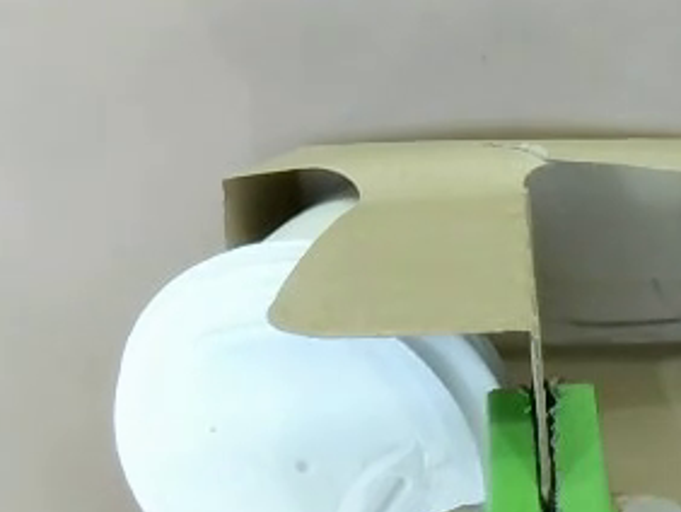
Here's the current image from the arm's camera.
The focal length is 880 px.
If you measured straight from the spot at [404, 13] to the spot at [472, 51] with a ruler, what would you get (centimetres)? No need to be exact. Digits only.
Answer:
3
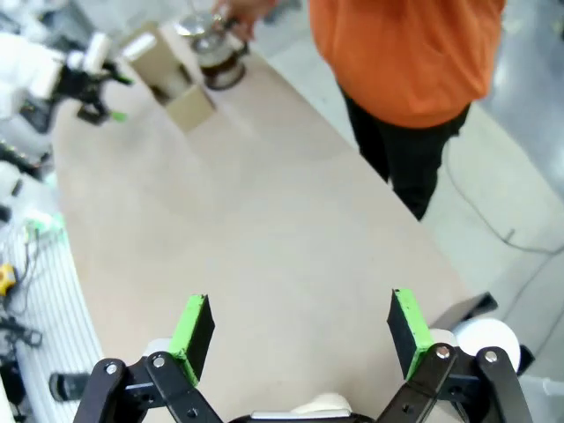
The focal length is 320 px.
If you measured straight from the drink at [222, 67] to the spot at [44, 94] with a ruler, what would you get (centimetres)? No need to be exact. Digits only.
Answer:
36
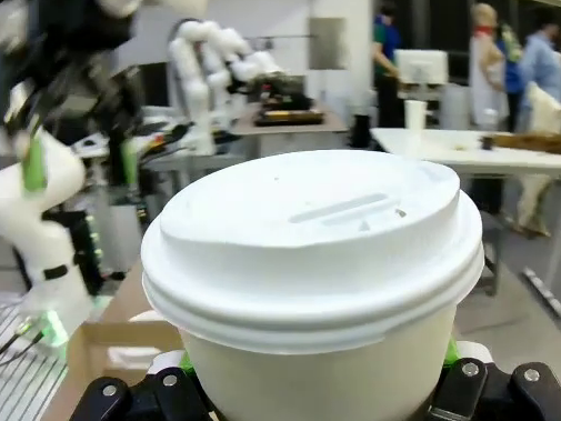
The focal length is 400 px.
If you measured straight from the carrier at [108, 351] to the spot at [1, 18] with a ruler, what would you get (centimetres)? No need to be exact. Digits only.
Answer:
28
